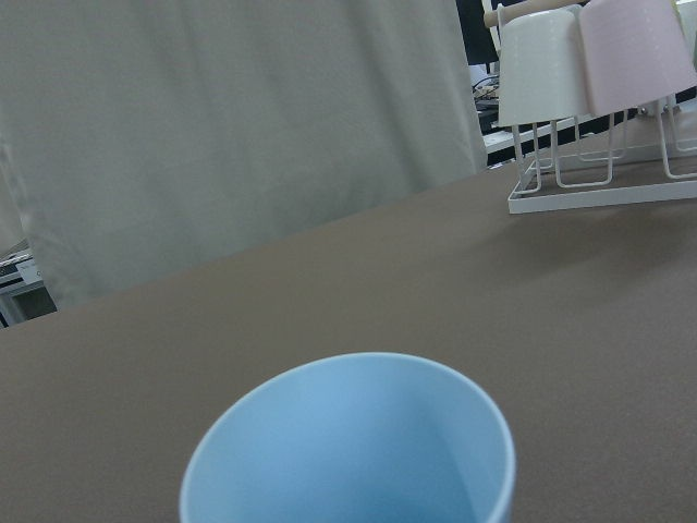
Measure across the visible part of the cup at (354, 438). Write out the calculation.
True size ≈ 8.2 cm
Edge pixels: (204, 438), (511, 438)
Size in pixels = 511 − 204 = 307 px
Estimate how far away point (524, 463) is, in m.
0.207
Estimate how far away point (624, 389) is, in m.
0.229
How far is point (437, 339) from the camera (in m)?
0.311
